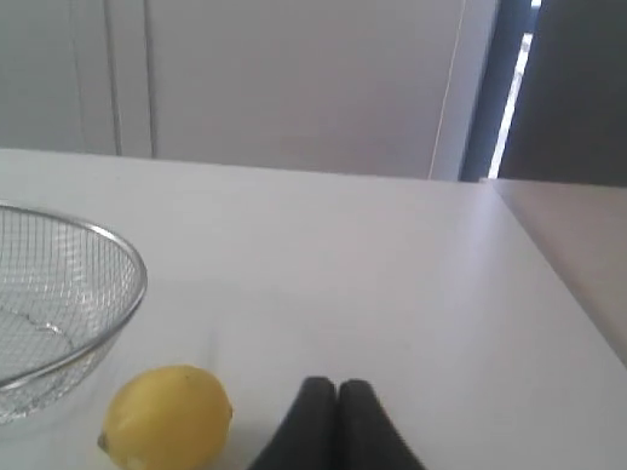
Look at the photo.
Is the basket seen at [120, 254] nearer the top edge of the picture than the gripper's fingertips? Yes.
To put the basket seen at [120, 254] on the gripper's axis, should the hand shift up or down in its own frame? Down.
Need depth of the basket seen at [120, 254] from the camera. 39.5 cm.
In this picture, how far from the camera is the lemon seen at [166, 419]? 28.9 cm.
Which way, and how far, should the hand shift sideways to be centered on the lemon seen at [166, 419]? 8.2 cm to the left.
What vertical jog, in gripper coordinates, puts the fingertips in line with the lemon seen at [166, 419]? 9.7 cm down.
